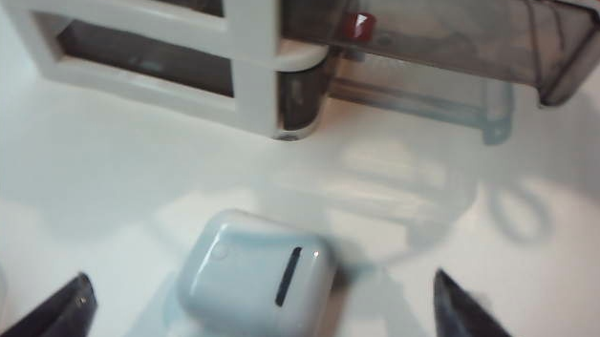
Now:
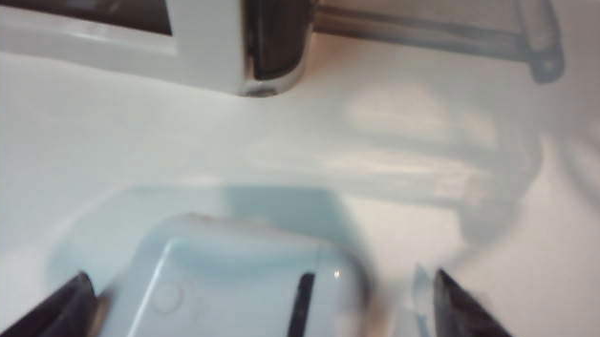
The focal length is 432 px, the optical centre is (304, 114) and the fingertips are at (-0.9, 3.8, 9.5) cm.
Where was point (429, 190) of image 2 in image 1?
[390, 211]
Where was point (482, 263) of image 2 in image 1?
[415, 261]
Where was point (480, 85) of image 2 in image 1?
[442, 143]
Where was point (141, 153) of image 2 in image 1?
[208, 170]
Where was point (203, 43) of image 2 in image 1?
[253, 106]
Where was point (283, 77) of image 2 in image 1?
[302, 129]
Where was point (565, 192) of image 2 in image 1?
[486, 222]
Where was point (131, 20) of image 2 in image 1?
[209, 86]
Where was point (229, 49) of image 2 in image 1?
[268, 111]
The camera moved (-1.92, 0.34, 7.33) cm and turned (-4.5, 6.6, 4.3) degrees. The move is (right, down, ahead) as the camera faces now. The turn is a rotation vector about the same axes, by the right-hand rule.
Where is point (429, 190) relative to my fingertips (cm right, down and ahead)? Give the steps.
In image 1: (390, 211)
Lens distortion: small
With the camera's turn undone = (390, 211) rotated by (4.5, -6.6, -4.3) degrees = (344, 170)
Disparity in x = 344 - 429 = -85 px
Pixels from centre = 344 - 304 = 40 px
Depth = (focal length × move right - pixels from centre × move ahead) / disparity = (432 × (-1.92) - 40 × 7.33) / (-85) = (-829.44 - 293.2) / (-85) = -1122.64 / (-85) = 13.2 cm
Right of the camera = (x - centre x) × depth / focal length = (429 - 304) × 13.2 / 432 = 3.8 cm
Down from the camera = (y - centre y) × depth / focal length = (190 - 114) × 13.2 / 432 = 2.3 cm
Offset = (right, down, depth) - fingertips = (3.8, 2.3, 13.2) - (-0.9, 3.8, 9.5) = (4.7, -1.5, 3.7) cm
Would closing now pinch that exact spot? no
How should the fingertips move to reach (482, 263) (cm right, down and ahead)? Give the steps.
In image 1: (415, 261)
Lens distortion: small
With the camera's turn undone = (415, 261) rotated by (4.5, -6.6, -4.3) degrees = (370, 215)
Disparity in x = 370 - 482 = -112 px
Pixels from centre = 370 - 304 = 66 px
Depth = (focal length × move right - pixels from centre × move ahead) / disparity = (432 × (-1.92) - 66 × 7.33) / (-112) = (-829.44 - 483.78) / (-112) = -1313.22 / (-112) = 11.7 cm
Right of the camera = (x - centre x) × depth / focal length = (482 - 304) × 11.7 / 432 = 4.8 cm
Down from the camera = (y - centre y) × depth / focal length = (263 - 114) × 11.7 / 432 = 4.0 cm
Offset = (right, down, depth) - fingertips = (4.8, 4.0, 11.7) - (-0.9, 3.8, 9.5) = (5.7, 0.2, 2.2) cm
Would closing now pinch that exact spot? no
